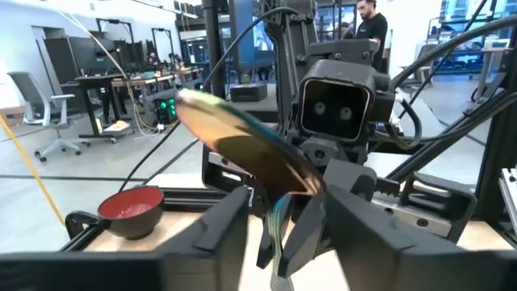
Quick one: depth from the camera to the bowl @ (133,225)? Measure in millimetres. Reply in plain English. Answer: The distance between the lens and the bowl @ (133,225) is 450 mm.
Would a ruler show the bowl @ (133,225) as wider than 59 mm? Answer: yes
